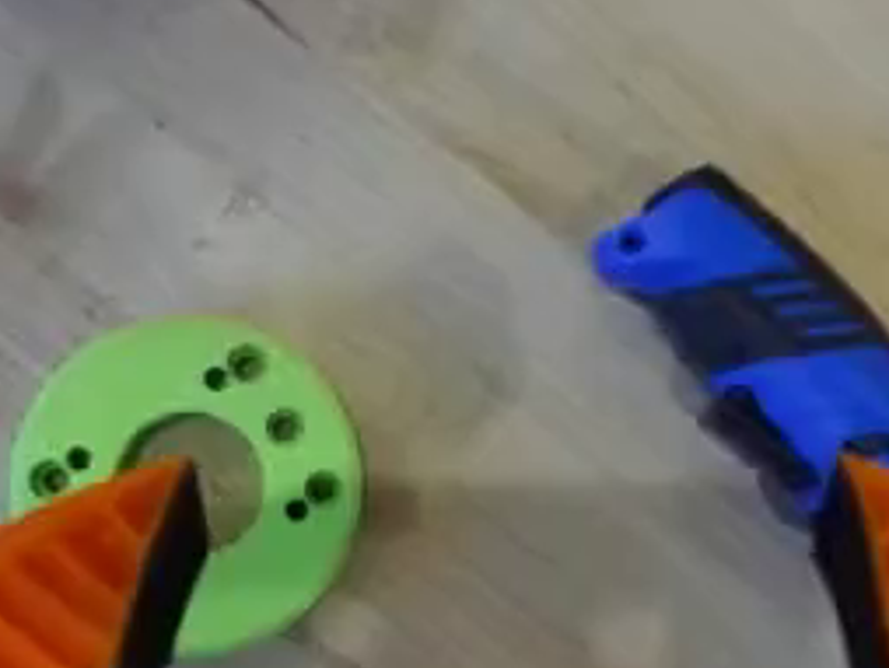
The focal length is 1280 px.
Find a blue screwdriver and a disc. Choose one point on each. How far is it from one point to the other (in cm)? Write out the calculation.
Blue screwdriver: at (817, 382), depth ≈ 34.1 cm
Disc: at (131, 386), depth ≈ 32.8 cm
Difference across the image ≈ 17.9 cm
Depth difference = 34.1 − 32.8 = 1.3 cm
Straight-line distance = √(difference across the image² + depth difference²) = √(17.9² + 1.3²) = 17.9 cm
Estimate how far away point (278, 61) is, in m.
0.36
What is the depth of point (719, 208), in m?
0.34
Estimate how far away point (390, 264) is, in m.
0.36
